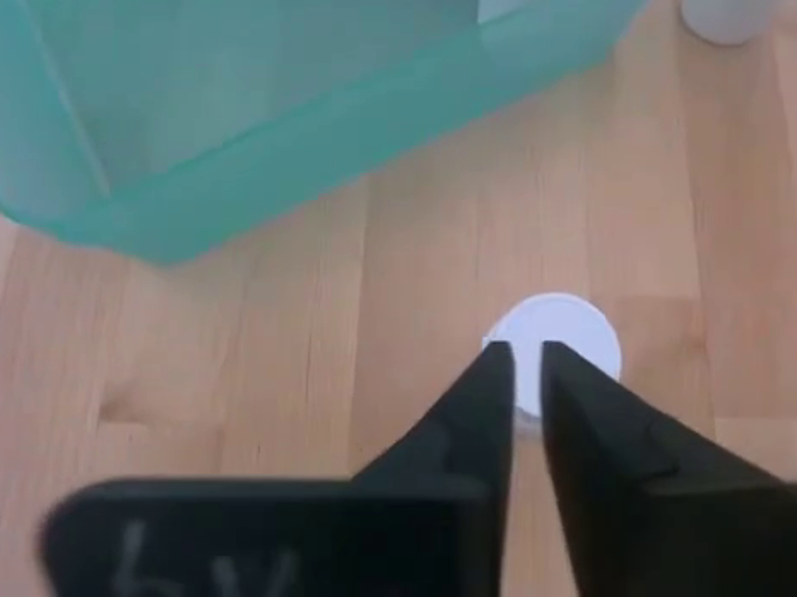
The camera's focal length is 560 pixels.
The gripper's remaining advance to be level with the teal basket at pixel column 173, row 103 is 6.3 in.
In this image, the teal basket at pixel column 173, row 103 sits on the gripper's left.
